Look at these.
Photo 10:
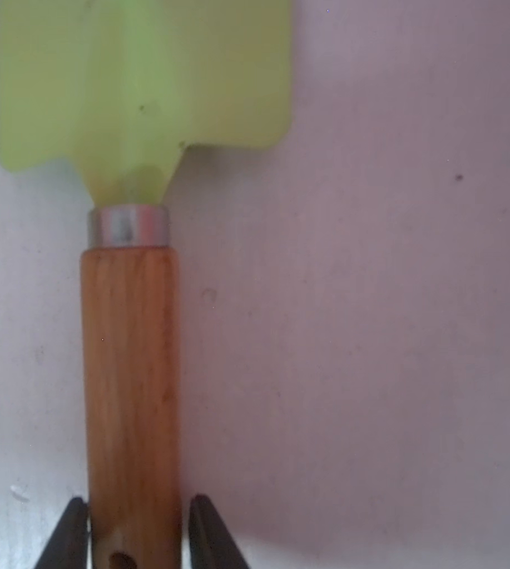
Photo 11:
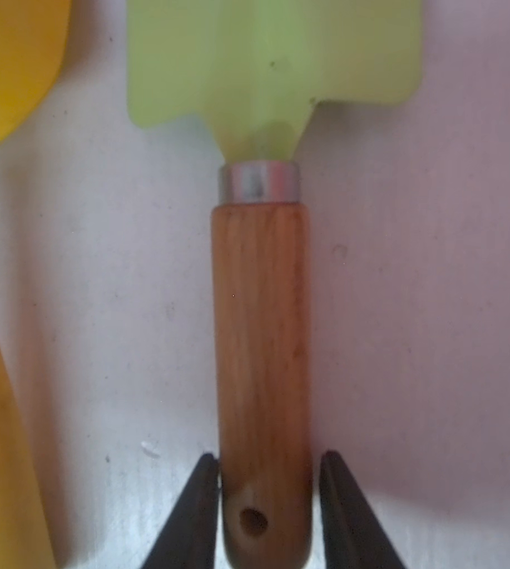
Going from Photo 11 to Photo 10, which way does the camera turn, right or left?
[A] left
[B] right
[B]
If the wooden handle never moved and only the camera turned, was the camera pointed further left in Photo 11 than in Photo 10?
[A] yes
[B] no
[A]
